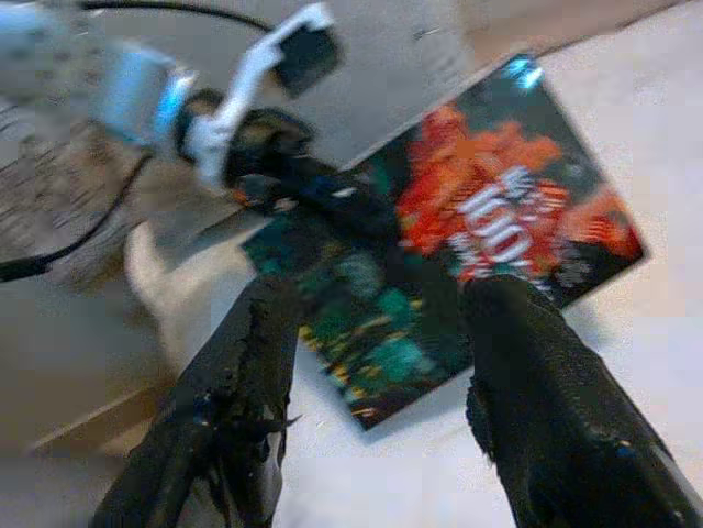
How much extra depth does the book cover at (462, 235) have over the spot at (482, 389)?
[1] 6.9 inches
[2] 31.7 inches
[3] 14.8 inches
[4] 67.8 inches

[1]

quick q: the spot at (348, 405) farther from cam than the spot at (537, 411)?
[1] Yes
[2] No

[1]

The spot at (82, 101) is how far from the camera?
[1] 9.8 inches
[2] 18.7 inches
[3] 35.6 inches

[1]

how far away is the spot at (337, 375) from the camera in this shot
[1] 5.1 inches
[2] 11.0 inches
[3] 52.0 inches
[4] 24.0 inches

[2]

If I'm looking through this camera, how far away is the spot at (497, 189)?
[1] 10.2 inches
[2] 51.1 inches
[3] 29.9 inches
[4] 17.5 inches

[1]

